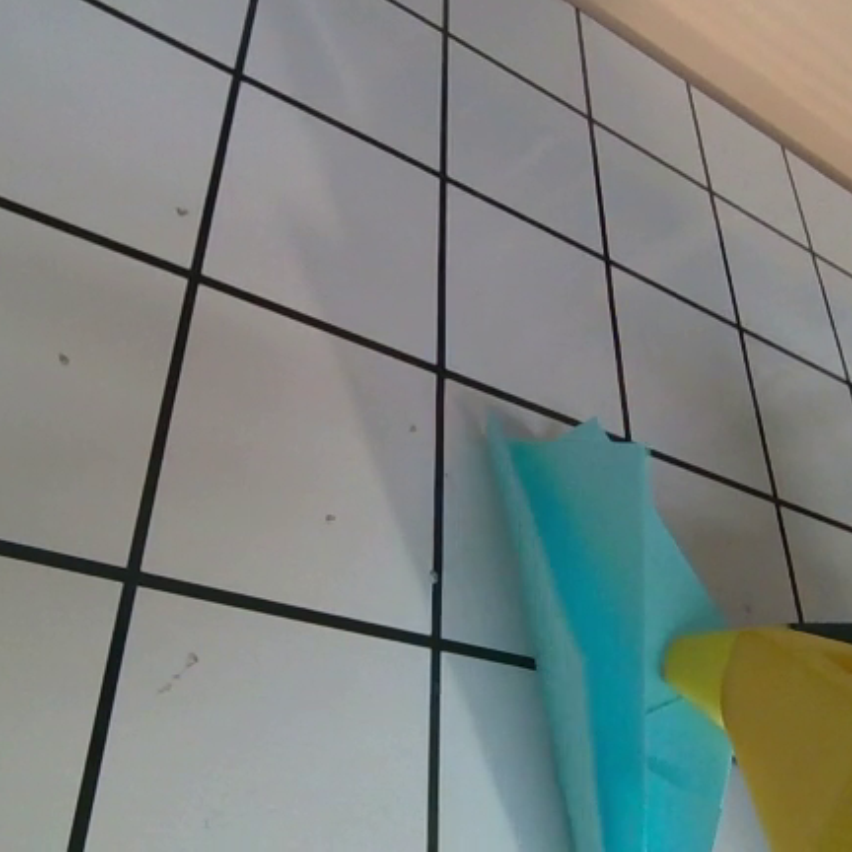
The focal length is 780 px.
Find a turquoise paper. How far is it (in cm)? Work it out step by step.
Position in the image: (612, 590)
Endpoints: (536, 650), (716, 613)
Span in the image = √((716 − 536)² + (650 − 613)²) = 184 px
Actual span ≈ 6.6 cm
Distance = focal length × actual span ÷ span in the image = 780 × 6.6 ÷ 184 = 28.0 cm
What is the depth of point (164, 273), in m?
0.251
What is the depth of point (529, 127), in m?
0.397
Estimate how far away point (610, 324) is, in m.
0.362
